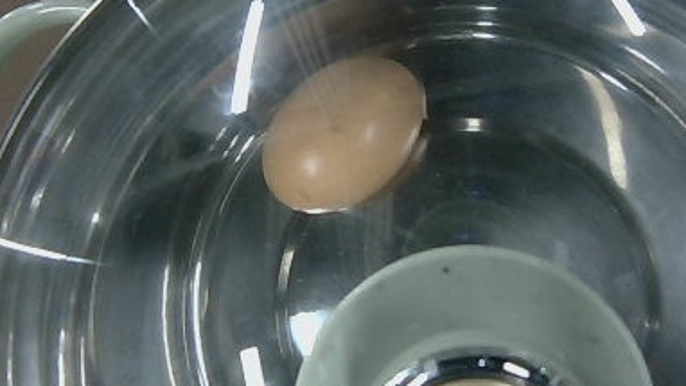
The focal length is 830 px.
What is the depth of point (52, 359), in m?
0.215
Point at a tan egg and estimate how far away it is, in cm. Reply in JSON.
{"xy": [342, 139], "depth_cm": 25.7}
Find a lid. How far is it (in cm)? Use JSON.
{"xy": [661, 114], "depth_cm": 24.5}
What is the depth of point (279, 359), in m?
0.277
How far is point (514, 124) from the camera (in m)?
0.270
